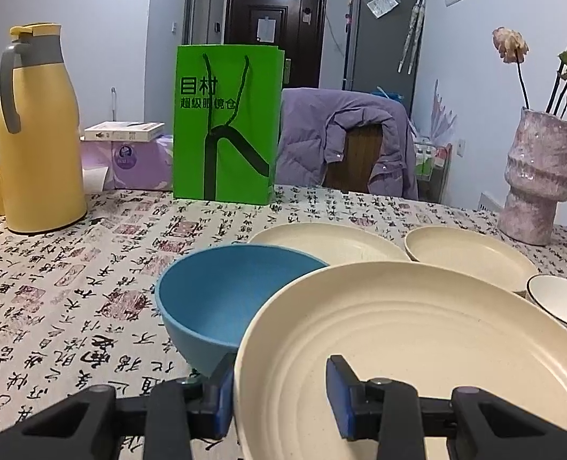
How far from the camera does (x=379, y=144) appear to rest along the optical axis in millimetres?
1302

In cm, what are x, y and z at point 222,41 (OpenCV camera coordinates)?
(-76.3, -238.2, 458.6)

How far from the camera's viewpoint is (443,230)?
592mm

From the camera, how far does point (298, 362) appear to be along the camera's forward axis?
166 millimetres

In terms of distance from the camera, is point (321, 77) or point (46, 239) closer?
point (46, 239)

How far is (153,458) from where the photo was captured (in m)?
0.063

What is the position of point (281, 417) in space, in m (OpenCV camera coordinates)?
(-0.001, 0.070, 0.139)

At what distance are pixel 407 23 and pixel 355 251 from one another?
116.91 inches

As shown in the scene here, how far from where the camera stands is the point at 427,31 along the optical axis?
263.4cm

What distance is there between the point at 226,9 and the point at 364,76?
2.504m

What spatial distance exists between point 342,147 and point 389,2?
86.90 inches

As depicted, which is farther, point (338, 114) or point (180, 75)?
point (338, 114)

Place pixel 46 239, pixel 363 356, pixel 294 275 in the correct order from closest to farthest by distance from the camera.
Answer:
pixel 363 356 → pixel 294 275 → pixel 46 239

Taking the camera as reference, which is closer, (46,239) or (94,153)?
(46,239)

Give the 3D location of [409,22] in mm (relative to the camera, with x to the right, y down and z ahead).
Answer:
(998, -1689, 2794)

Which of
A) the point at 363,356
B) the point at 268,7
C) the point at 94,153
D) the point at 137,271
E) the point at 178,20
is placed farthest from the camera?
the point at 268,7

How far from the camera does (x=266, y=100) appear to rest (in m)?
0.641

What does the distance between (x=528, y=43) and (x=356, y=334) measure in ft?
5.262

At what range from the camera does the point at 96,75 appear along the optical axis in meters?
2.651

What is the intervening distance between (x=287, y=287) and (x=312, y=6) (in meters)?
5.062

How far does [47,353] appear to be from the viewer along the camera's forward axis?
0.990ft

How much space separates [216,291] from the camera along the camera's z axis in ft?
1.175

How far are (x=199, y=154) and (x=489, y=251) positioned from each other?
506 millimetres
